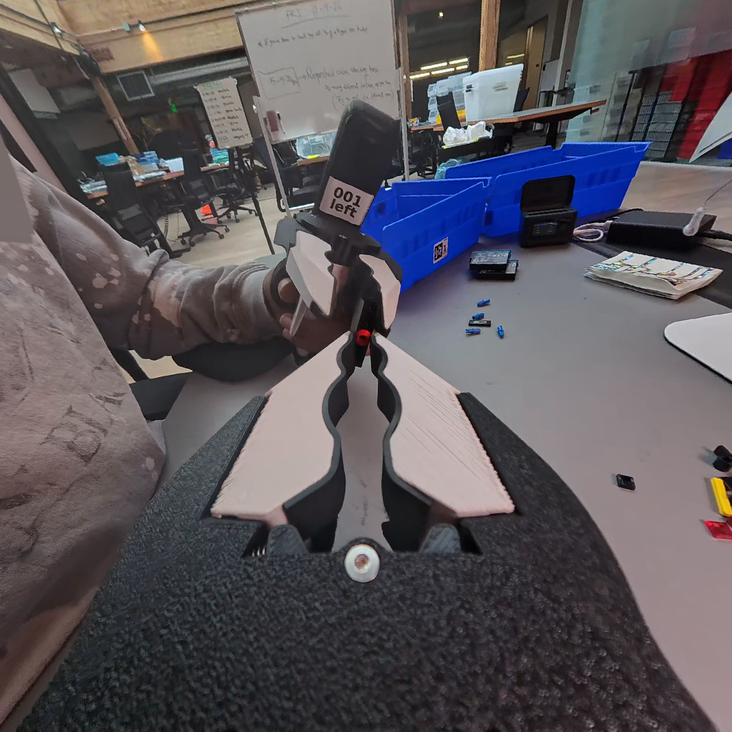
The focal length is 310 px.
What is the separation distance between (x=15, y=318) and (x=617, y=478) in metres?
0.397

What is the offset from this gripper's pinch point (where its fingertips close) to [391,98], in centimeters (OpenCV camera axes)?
(17.0, -175.3, 187.9)

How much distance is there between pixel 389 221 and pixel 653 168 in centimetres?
476.4

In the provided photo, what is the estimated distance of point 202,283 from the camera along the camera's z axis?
1.147 feet

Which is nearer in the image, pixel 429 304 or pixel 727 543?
pixel 727 543

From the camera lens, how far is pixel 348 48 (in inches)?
73.30

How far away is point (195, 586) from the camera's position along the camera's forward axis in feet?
0.160

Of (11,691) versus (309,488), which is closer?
(309,488)

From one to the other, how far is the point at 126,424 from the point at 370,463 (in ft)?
0.635

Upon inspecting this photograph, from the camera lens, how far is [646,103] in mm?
3805

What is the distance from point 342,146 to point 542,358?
0.822 ft

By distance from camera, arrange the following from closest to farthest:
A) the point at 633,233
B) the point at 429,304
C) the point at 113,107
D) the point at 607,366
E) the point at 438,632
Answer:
the point at 438,632, the point at 607,366, the point at 429,304, the point at 633,233, the point at 113,107

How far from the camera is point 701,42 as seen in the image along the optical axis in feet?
10.189

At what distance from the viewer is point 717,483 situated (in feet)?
0.584

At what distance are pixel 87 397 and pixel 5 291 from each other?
0.270 feet

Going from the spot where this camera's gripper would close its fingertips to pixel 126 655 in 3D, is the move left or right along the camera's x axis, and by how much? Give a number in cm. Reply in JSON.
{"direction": "left", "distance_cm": 3.3}

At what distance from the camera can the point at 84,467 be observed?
19.9 cm

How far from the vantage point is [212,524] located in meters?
0.061

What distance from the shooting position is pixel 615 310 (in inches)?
13.18

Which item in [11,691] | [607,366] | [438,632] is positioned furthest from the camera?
[607,366]

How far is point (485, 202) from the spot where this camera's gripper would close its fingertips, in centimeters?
50.2

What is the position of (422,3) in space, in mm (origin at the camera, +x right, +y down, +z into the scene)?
(918, -5844, 4947)

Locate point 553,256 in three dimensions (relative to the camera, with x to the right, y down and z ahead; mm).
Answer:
(285, -167, 469)

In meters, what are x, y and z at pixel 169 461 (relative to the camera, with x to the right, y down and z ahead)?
(-0.170, 0.083, 0.266)

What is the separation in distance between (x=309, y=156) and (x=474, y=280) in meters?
2.710

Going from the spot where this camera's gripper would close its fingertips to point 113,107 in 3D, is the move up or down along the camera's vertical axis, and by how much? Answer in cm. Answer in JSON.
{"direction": "up", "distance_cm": 414.9}

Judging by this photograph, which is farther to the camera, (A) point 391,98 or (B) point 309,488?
(A) point 391,98
